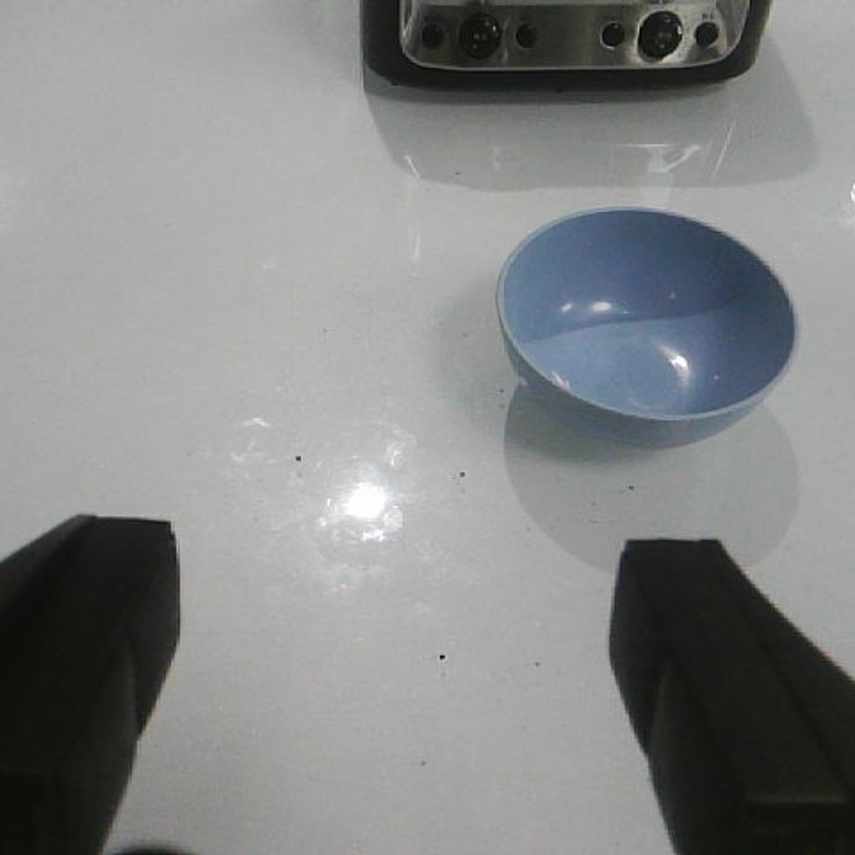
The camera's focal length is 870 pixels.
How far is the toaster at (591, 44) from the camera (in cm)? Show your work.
True size ≈ 25.6 cm
Endpoints: (364, 44), (757, 44)
Apparent size = 757 - 364 = 393 px
Distance = focal length × true size / apparent size = 870 × 25.6 / 393 = 56.7 cm
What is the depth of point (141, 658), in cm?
9.6
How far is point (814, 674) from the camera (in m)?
0.084
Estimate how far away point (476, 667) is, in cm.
35.4
